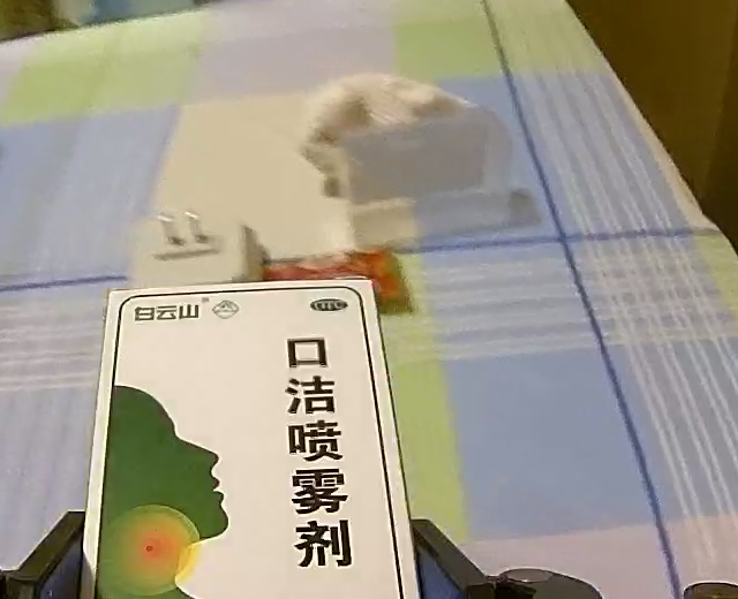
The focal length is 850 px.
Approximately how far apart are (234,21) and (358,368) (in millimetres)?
570

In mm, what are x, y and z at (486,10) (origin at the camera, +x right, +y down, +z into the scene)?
(95, -224, 644)

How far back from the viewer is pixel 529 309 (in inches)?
15.85

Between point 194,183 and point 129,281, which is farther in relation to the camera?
point 194,183

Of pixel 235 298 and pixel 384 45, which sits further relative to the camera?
pixel 384 45

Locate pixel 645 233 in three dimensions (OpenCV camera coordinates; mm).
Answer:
(147, -35, 441)

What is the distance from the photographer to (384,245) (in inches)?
17.34

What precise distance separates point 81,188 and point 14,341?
0.419 feet

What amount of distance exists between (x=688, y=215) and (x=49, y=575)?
417 mm

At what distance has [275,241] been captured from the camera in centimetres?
44.7

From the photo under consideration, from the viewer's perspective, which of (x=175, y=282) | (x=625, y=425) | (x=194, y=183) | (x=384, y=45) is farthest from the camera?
(x=384, y=45)

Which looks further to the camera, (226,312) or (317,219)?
(317,219)

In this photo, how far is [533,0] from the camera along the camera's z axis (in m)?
0.658

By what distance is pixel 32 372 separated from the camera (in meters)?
0.385

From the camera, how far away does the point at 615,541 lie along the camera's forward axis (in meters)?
0.306

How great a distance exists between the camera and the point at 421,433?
0.351 m

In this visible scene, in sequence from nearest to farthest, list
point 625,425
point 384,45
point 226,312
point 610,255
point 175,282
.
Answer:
point 226,312 → point 625,425 → point 175,282 → point 610,255 → point 384,45

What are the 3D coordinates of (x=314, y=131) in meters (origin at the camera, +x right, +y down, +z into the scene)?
(-0.028, -0.088, 0.446)

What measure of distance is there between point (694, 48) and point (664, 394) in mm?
646

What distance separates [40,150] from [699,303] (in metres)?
0.411

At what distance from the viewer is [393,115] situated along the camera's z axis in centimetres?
44.9

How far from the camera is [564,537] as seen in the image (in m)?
0.309

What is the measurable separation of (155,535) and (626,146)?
0.440m
